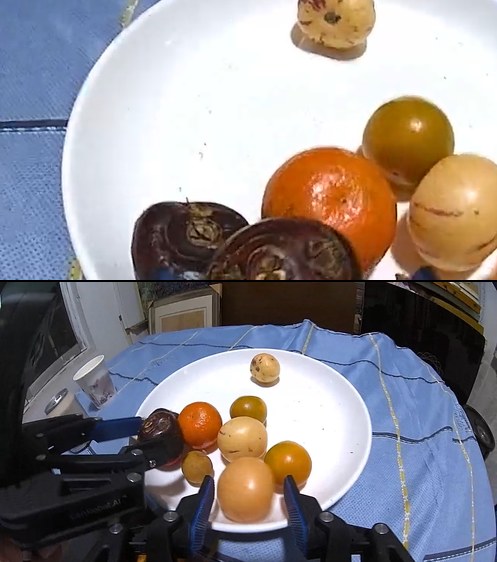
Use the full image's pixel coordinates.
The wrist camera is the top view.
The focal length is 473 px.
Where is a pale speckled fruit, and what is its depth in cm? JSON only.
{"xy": [336, 11], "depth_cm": 22.4}
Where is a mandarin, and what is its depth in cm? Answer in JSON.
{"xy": [332, 195], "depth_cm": 14.5}
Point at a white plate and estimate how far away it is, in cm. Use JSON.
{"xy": [221, 84], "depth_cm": 22.6}
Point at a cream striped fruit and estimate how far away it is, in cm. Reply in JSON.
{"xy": [460, 211], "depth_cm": 14.7}
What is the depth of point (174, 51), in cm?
22.0
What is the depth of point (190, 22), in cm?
22.8
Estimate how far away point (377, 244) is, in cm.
14.8
